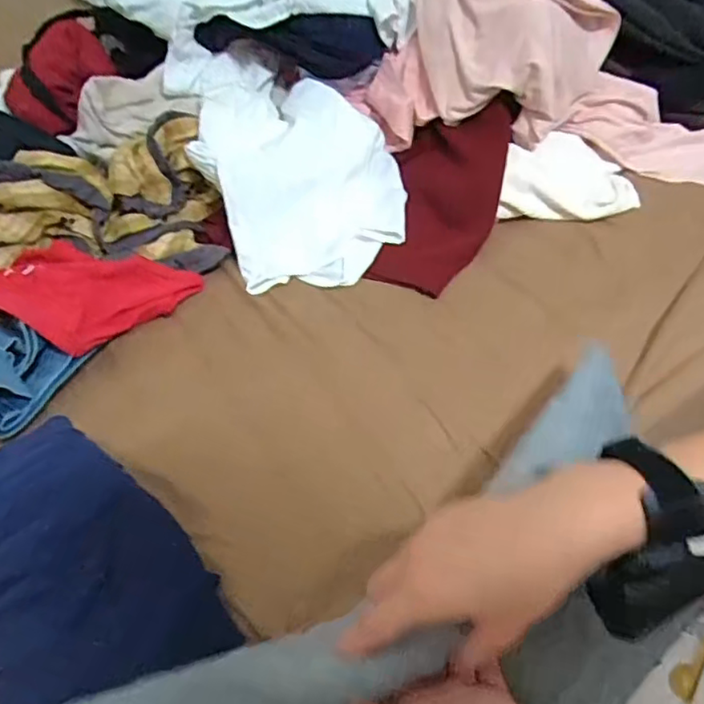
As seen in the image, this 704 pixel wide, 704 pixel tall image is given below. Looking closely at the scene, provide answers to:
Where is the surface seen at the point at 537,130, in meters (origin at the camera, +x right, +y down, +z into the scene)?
(0.203, -0.243, 0.688)

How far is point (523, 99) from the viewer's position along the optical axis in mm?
673

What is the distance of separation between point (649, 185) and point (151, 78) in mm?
594

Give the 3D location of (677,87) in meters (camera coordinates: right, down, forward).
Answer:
(0.383, -0.310, 0.737)

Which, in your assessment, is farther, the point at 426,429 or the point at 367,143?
the point at 367,143

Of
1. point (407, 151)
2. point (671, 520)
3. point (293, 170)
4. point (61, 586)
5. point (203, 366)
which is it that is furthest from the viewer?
point (407, 151)

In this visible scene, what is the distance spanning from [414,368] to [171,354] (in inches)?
9.48

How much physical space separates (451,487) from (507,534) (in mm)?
170

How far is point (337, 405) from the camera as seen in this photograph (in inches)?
21.92

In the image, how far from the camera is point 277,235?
0.665 m

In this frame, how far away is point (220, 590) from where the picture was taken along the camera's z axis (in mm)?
457

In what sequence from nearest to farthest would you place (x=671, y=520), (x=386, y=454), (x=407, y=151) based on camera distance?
1. (x=671, y=520)
2. (x=386, y=454)
3. (x=407, y=151)

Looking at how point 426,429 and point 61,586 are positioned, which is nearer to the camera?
point 61,586

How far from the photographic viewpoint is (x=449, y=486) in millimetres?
499

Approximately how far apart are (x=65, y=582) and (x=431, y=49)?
644 mm

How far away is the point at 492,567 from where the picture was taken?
1.067 feet

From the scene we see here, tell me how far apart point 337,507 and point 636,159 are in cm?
54.0

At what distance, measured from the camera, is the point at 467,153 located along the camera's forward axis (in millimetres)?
709

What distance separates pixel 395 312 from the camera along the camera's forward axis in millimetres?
625

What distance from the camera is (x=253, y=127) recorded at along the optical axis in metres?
0.707

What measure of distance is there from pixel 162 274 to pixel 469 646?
0.488 m

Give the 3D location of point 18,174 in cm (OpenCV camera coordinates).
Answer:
(-35.3, -18.8, 66.4)

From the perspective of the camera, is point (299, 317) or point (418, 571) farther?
point (299, 317)
